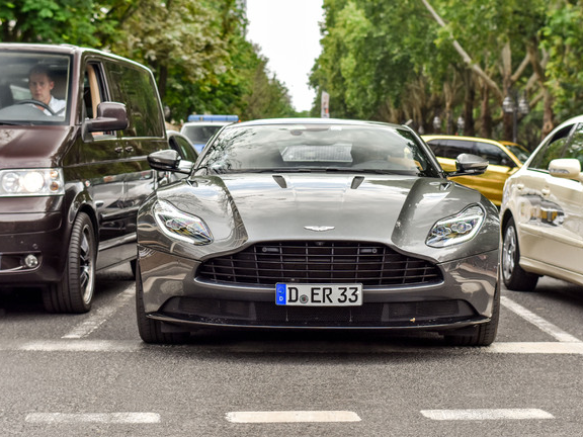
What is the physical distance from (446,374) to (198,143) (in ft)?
70.1

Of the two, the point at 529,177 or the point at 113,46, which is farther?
the point at 113,46

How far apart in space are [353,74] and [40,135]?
5060 cm

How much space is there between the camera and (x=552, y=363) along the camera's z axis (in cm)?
628

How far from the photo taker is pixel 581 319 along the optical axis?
8.18 metres

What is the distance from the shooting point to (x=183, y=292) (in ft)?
20.5

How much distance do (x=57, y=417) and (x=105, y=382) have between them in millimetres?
740

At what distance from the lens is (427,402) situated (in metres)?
5.25

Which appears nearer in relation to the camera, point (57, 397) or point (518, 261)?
point (57, 397)

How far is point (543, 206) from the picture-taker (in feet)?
30.6

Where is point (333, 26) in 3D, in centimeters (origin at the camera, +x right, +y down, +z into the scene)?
(266, -1215, 7179)

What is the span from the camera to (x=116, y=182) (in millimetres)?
9090

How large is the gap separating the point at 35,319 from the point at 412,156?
9.30 ft

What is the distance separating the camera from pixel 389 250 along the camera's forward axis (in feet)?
20.1

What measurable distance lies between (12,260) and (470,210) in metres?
3.10

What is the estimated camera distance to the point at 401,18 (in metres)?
43.4

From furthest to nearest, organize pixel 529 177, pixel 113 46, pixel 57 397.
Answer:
pixel 113 46 > pixel 529 177 > pixel 57 397

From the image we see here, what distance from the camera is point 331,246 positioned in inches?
241

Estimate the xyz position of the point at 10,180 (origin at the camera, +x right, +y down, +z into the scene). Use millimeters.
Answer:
(-1892, -256, 7652)

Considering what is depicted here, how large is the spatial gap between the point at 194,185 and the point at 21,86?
2.36 metres

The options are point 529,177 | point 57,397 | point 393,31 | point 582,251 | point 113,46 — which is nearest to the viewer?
point 57,397

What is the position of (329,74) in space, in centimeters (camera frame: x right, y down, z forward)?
(247, -938, 7367)

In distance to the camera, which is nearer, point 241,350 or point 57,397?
point 57,397
